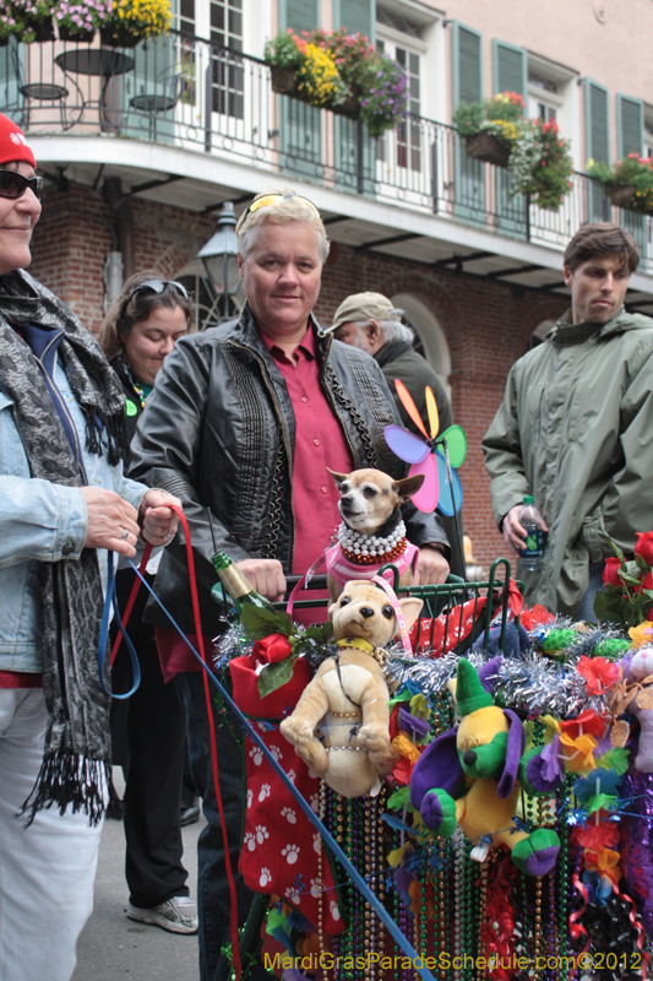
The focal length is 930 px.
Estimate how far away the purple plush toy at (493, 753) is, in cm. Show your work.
Edge pixels: (459, 658), (542, 874)
Physical span ≈ 35.8 cm
Span in pixels = √((542 - 459)² + (874 - 658)²) = 231 px
Depth = focal length · physical span / span in pixels = 930 · 35.8 / 231 = 144.1 cm
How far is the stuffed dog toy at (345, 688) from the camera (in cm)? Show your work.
Edge pixels: (386, 594), (314, 772)
Physical span ≈ 33.1 cm
Span in pixels = √((386 - 314)² + (772 - 594)²) = 192 px
Depth = focal length · physical span / span in pixels = 930 · 33.1 / 192 = 160.3 cm
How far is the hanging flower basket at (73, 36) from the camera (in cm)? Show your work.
Edge pixels: (59, 31), (93, 36)
Physical span ≈ 32.7 cm
Span in pixels = √((93 - 59)² + (36 - 31)²) = 34 px
Depth = focal length · physical span / span in pixels = 930 · 32.7 / 34 = 894.4 cm
